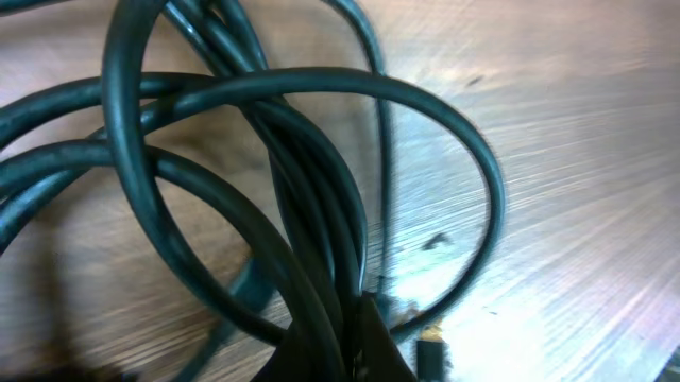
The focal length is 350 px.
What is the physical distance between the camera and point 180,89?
0.285ft

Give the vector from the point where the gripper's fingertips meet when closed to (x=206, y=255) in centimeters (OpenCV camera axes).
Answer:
(-4.1, -1.4, 1.2)

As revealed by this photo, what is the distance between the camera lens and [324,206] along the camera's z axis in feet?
0.370

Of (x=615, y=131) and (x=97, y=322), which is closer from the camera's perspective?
(x=97, y=322)

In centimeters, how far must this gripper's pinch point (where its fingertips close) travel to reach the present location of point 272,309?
3.5

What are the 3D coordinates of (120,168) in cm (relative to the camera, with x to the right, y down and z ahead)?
(-4.7, -0.5, 7.3)

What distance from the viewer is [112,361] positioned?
9.7 centimetres

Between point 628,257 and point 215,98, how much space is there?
401 mm

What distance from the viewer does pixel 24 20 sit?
0.078 m

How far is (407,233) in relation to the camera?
0.156 m

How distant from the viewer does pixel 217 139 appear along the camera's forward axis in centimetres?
10.4

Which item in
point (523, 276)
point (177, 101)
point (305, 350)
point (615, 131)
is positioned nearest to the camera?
point (305, 350)

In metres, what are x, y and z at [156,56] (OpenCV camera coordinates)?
(-0.051, -0.037, 0.094)

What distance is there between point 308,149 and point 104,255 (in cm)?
6.5

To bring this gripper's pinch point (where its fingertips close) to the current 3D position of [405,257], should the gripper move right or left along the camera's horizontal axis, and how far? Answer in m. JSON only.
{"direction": "right", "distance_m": 0.030}

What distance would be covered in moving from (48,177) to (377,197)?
0.105 meters

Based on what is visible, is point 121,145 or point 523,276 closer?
point 121,145

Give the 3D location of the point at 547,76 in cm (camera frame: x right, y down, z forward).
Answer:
(12.2, -6.8, 20.2)

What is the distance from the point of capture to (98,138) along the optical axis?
8.1cm

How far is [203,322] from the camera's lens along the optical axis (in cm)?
11.0

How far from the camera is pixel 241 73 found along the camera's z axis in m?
0.097

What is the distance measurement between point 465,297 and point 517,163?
0.082 metres

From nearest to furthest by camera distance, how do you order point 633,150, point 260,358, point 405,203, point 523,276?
point 260,358, point 405,203, point 523,276, point 633,150

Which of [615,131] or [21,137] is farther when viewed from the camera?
[615,131]

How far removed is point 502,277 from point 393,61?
145 mm

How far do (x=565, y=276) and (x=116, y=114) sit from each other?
29.4 centimetres

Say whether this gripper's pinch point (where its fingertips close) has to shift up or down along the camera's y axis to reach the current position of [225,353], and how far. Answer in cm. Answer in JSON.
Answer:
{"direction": "down", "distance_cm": 2.1}
